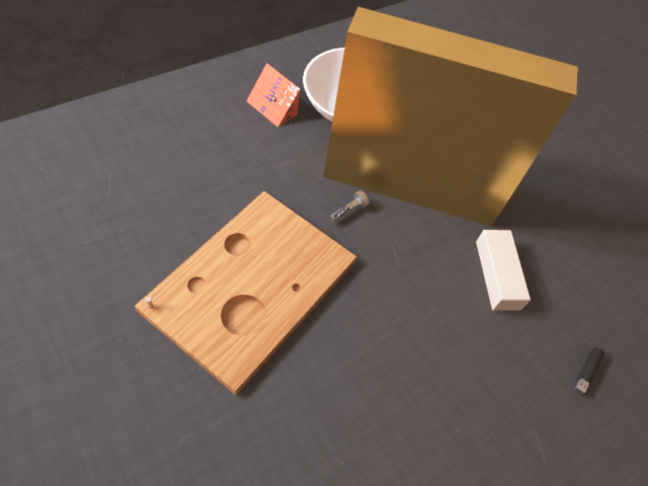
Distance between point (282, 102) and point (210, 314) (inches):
10.9
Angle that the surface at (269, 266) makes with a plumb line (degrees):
90
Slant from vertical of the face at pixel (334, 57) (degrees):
25
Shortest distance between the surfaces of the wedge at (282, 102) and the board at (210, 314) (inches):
4.2
